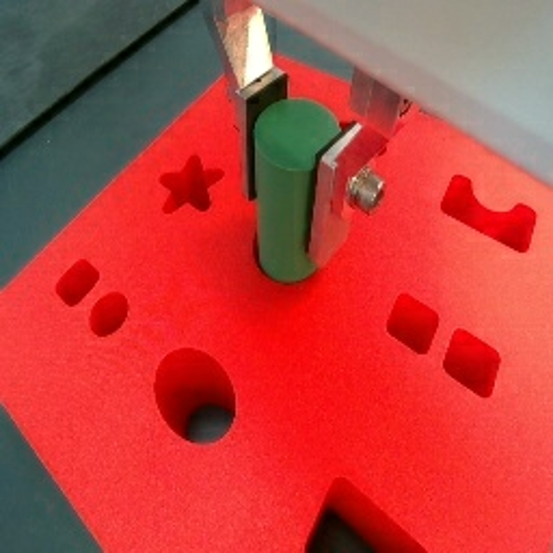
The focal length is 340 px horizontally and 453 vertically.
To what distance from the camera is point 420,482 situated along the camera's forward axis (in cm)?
11.4

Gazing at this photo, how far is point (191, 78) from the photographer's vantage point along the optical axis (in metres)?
0.339

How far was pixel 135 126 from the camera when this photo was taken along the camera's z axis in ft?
1.011

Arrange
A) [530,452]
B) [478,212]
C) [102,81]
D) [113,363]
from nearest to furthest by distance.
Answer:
[530,452], [113,363], [478,212], [102,81]

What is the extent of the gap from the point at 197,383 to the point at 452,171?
157 mm

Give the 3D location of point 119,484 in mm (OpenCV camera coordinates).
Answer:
(-54, 55, 120)

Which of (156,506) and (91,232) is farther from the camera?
(91,232)

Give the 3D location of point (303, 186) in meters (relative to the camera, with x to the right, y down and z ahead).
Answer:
(0.012, -0.025, 0.120)

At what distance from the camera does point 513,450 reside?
0.117 m

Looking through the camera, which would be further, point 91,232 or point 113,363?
point 91,232

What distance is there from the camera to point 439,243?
159mm

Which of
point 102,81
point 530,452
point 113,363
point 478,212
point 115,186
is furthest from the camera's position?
point 102,81

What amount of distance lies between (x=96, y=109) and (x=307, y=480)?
329 mm

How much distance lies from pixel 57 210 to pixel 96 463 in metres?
0.195

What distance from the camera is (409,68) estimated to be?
66 millimetres

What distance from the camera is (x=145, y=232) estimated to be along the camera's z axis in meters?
0.175

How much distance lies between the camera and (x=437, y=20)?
6.3 cm

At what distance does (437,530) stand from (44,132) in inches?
14.69

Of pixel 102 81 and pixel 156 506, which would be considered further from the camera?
pixel 102 81

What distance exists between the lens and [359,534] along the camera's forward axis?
0.136 m

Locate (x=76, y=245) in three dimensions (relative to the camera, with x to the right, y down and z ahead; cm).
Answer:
(-10.1, -1.3, 17.5)

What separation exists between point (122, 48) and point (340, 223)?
0.345 m

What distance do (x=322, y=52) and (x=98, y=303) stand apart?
0.294 m
